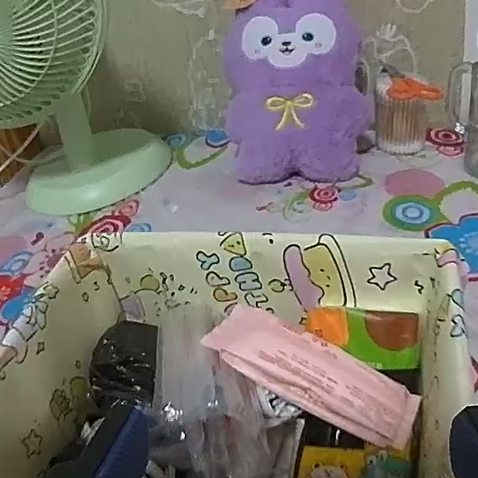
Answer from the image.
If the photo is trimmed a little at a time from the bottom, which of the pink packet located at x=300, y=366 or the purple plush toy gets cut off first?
the pink packet
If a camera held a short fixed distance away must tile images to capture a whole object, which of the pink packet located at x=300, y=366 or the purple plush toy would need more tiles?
the purple plush toy
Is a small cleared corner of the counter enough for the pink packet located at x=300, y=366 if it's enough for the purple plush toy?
yes
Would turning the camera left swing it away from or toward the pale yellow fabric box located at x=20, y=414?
toward
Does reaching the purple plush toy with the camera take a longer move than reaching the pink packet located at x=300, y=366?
yes
